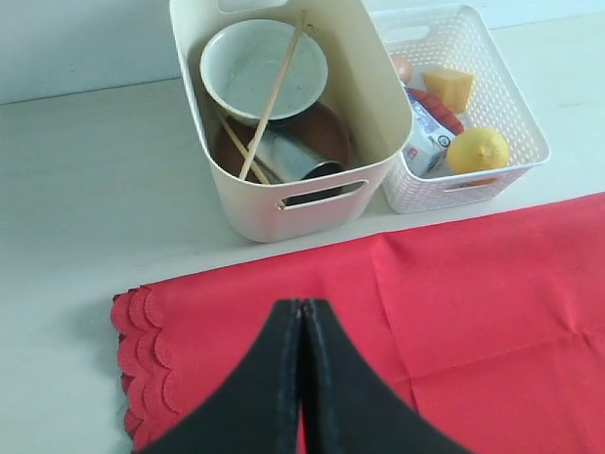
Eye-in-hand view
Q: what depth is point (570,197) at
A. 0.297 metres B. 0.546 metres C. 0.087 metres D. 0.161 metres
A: B. 0.546 metres
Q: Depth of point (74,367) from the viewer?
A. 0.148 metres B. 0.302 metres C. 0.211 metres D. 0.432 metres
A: D. 0.432 metres
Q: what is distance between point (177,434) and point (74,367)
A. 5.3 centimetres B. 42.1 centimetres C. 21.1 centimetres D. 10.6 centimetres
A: B. 42.1 centimetres
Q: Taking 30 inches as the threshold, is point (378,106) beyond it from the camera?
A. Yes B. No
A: B. No
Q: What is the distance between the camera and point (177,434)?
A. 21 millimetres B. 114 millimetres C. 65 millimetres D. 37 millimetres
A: C. 65 millimetres
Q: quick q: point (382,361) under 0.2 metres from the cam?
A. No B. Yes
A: A. No
